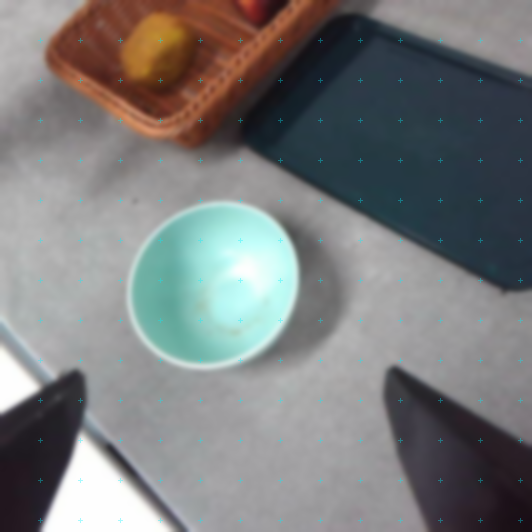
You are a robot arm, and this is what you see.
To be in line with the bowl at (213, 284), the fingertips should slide 17 mm left.
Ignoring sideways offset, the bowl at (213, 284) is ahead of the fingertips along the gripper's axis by 257 mm.
